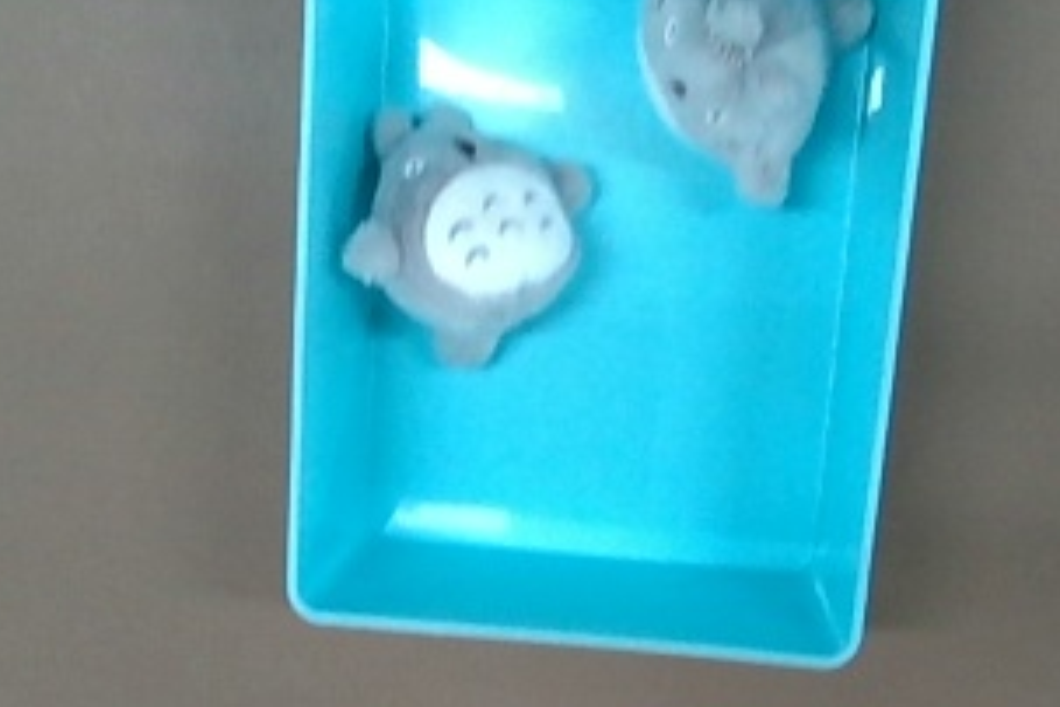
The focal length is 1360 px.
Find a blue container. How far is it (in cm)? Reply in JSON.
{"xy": [648, 481], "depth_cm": 65.6}
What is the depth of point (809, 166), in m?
0.622
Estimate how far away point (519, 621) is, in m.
0.580
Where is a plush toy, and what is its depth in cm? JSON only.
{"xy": [470, 246], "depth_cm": 56.8}
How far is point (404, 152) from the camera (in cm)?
58.7
